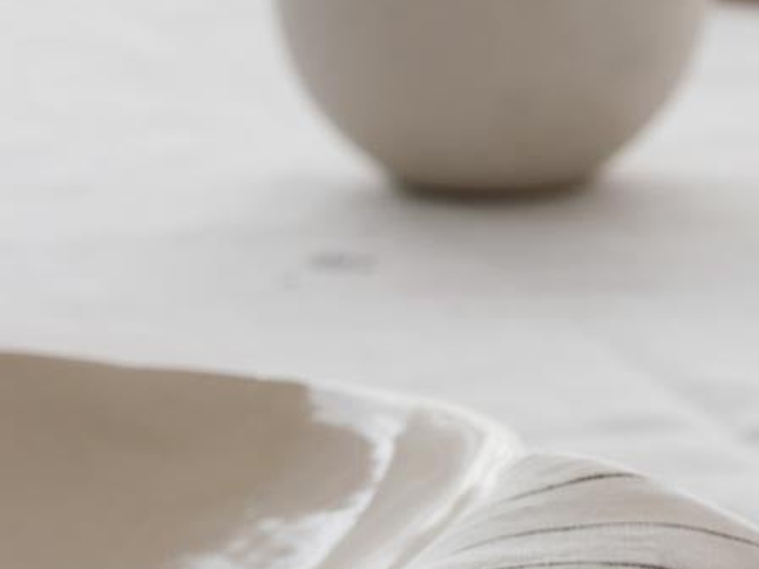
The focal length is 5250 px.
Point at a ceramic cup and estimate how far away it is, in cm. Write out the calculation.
Pixel: (492, 7)
Edges: (278, 12), (705, 0)
Size in the image = √((705 − 278)² + (12 − 0)²) = 427 px
True size ≈ 10.6 cm
Distance from the camera = focal length × true size / size in the image = 5250 × 10.6 / 427 = 130.3 cm
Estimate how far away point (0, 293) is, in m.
1.26
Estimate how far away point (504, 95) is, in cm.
130.3
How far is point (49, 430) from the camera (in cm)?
104.9
